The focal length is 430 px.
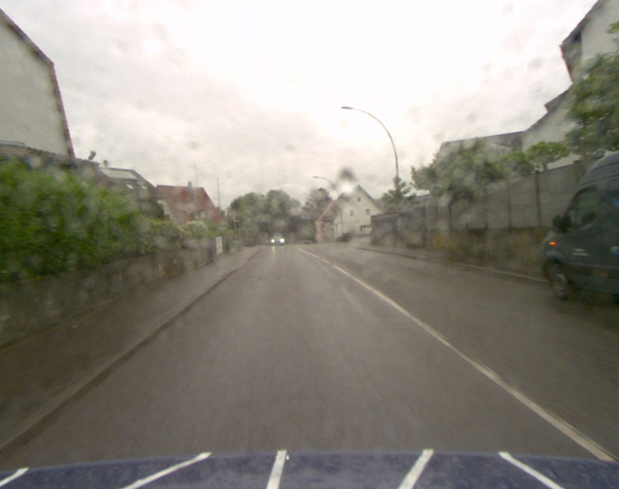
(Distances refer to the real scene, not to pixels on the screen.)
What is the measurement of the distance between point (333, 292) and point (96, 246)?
594 centimetres

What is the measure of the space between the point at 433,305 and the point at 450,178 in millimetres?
12152

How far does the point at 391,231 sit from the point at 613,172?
2747 cm

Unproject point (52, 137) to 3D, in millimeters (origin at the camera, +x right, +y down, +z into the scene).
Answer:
(-8407, -3469, 13452)

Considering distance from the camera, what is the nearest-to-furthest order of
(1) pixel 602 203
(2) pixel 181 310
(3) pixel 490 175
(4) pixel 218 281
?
(1) pixel 602 203 → (2) pixel 181 310 → (4) pixel 218 281 → (3) pixel 490 175

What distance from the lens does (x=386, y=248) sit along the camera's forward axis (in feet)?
105

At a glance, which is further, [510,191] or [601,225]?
[510,191]

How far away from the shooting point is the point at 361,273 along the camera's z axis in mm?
15634

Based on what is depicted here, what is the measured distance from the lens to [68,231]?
724 cm

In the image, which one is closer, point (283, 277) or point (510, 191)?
point (283, 277)

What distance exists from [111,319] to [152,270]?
13.8 ft

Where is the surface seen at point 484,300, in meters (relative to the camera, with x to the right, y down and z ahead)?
(3.70, 1.19, 9.57)

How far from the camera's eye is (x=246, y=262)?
904 inches

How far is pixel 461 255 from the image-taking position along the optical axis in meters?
20.3

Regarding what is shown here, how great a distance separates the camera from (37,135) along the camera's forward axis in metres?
13.0

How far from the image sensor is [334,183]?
62.1 m

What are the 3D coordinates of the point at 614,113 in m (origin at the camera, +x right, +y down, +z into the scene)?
(7.24, -3.15, 10.76)

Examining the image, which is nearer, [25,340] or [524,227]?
[25,340]

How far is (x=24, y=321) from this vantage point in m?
6.11

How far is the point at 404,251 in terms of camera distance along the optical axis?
26333 millimetres

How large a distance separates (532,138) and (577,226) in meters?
17.7

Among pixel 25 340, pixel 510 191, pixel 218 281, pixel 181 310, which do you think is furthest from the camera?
pixel 510 191

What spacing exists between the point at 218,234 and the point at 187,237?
10.7m
